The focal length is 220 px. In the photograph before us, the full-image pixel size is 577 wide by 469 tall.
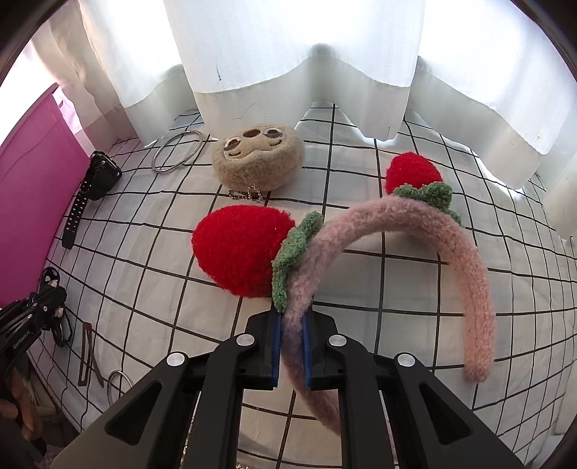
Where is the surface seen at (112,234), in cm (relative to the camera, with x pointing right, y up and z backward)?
(-19.0, 1.2, -18.1)

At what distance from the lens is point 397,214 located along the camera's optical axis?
113 millimetres

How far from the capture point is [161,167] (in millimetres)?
215

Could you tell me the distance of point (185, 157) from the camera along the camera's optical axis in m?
0.215

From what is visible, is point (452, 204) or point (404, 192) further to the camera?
point (452, 204)

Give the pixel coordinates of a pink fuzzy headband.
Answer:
(415, 231)

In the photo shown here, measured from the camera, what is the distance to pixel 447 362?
109 millimetres

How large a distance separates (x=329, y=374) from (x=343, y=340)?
0.61 inches

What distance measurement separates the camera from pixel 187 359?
0.206 ft

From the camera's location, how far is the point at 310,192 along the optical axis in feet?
0.583

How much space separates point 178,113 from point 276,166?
247 mm

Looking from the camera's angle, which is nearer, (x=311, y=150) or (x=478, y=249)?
(x=478, y=249)

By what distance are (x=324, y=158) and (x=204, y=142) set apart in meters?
0.140

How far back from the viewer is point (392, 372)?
0.061 meters

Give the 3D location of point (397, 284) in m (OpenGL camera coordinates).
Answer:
(0.074, -0.027, -0.138)

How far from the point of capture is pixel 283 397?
115 mm

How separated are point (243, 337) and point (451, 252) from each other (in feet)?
0.447

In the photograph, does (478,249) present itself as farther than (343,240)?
Yes
